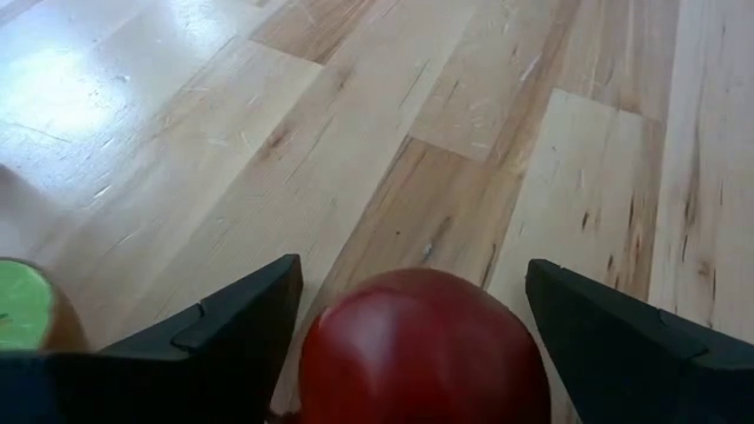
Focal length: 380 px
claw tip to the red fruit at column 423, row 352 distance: 37 mm
